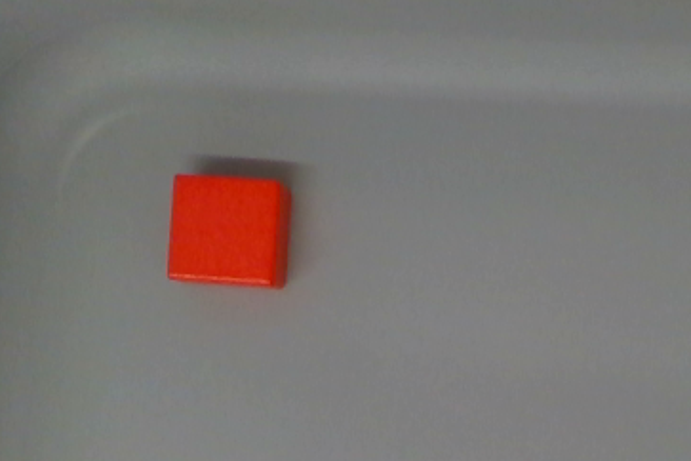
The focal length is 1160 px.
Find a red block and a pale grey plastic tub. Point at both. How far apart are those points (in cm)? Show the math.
Red block: at (227, 220), depth ≈ 48.6 cm
Pale grey plastic tub: at (671, 391), depth ≈ 50.0 cm
Gap in the image plane ≈ 20.1 cm
Depth gap = 50.0 − 48.6 = 1.4 cm
Distance = √(gap in the image plane² + depth gap²) = √(20.1² + 1.4²) = 20.1 cm
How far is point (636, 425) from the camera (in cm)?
50.0
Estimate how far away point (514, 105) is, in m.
0.503
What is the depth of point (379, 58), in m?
0.504
